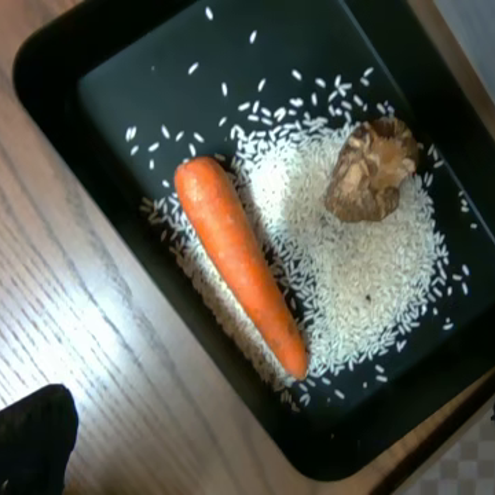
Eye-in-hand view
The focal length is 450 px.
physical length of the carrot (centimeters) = 13.3
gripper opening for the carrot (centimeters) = 2.3
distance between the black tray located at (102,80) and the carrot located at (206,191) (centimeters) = 9.1
